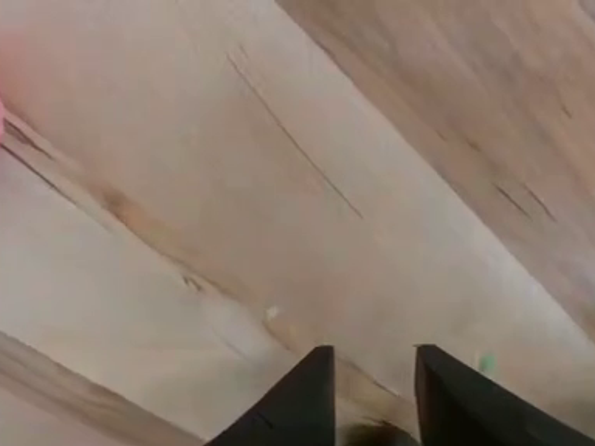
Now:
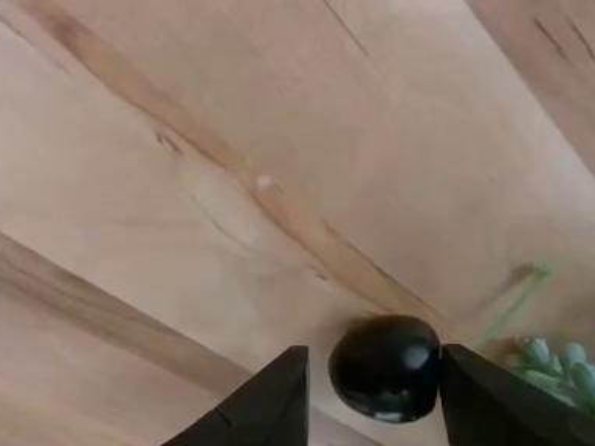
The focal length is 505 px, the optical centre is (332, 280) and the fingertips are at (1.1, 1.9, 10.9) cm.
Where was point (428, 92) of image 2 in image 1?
[411, 240]
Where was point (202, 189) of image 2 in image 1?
[220, 319]
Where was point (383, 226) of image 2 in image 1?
[376, 345]
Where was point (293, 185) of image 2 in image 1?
[297, 313]
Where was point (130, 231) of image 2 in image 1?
[156, 352]
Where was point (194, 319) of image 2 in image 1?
[207, 424]
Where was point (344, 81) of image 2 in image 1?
[340, 232]
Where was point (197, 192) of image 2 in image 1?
[215, 322]
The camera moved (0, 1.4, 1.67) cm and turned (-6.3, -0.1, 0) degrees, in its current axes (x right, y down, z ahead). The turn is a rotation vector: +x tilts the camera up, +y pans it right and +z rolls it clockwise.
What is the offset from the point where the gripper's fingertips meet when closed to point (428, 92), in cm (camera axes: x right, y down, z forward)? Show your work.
In image 1: (411, 240)
Lens distortion: small
Without the rotation = (411, 240) rotated by (6.3, 0.1, 0) degrees = (413, 183)
Shift in y = 183 − 92 = 91 px
Pixels from centre = 183 − 280 = -97 px
Depth = (focal length × move down − pixels from centre × move ahead) ÷ shift = (505 × 1.4 − (-97) × 1.67) ÷ 91 = (707 − (-161.99)) ÷ 91 = 868.99 ÷ 91 = 9.5 cm
Right of the camera = (x − centre x) × depth ÷ focal length = (428 − 332) × 9.5 ÷ 505 = 1.8 cm
Down from the camera = (y − centre y) × depth ÷ focal length = (92 − 280) × 9.5 ÷ 505 = -3.5 cm
From the fingertips = (right, down, depth) − fingertips = (1.8, -3.5, 9.5) − (1.1, 1.9, 10.9) = (0.7, -5.4, -1.4) cm
Is that point where the fingertips would close? no
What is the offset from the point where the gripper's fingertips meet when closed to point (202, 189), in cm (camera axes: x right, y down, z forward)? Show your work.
In image 1: (220, 319)
Lens distortion: small
Without the rotation = (220, 319) rotated by (6.3, 0.1, 0) degrees = (221, 263)
Shift in y = 263 − 189 = 74 px
Pixels from centre = 263 − 280 = -17 px
Depth = (focal length × move down − pixels from centre × move ahead) ÷ shift = (505 × 1.4 − (-17) × 1.67) ÷ 74 = (707 − (-28.39)) ÷ 74 = 735.39 ÷ 74 = 9.9 cm
Right of the camera = (x − centre x) × depth ÷ focal length = (202 − 332) × 9.9 ÷ 505 = -2.5 cm
Down from the camera = (y − centre y) × depth ÷ focal length = (189 − 280) × 9.9 ÷ 505 = -1.8 cm
From the fingertips = (right, down, depth) − fingertips = (-2.5, -1.8, 9.9) − (1.1, 1.9, 10.9) = (-3.6, -3.7, -1.0) cm
Is that point where the fingertips would close? no
